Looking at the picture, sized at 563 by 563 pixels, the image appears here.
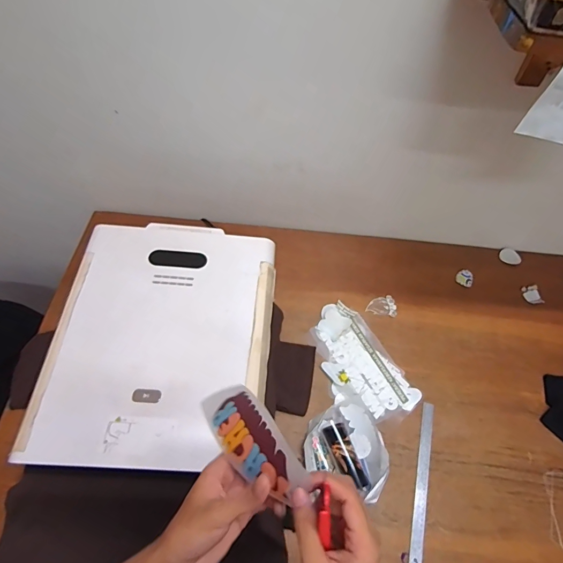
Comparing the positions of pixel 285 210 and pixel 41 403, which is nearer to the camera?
pixel 41 403

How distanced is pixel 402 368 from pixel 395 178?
0.510 metres

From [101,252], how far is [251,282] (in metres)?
0.325

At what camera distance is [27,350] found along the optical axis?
0.859 meters

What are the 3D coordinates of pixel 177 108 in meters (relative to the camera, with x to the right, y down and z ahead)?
(-0.232, -0.386, 0.897)

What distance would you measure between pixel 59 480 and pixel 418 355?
0.825 meters

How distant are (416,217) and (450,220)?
0.097 meters

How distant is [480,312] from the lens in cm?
99.6

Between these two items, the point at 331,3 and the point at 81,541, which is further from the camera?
the point at 331,3

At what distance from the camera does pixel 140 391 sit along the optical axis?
661 mm

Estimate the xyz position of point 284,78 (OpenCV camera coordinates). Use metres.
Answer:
(0.009, -0.447, 0.881)

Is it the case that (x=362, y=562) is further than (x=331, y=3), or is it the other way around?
(x=331, y=3)

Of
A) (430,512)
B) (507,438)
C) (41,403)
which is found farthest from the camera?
(507,438)

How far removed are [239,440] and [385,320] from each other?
0.704m

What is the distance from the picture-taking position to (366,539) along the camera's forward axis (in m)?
0.275

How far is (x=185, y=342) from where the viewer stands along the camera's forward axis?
2.351 ft

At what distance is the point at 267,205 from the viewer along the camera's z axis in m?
1.110

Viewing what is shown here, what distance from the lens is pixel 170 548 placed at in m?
0.307

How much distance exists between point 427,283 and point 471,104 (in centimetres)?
44.2

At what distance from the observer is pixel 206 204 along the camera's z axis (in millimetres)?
1129

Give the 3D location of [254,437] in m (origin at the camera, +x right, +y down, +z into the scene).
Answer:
(-0.026, 0.150, 0.344)

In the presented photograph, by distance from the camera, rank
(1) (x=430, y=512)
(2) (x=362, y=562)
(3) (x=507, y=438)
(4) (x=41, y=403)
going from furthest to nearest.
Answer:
(3) (x=507, y=438) > (1) (x=430, y=512) > (4) (x=41, y=403) > (2) (x=362, y=562)

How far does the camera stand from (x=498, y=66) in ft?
2.649
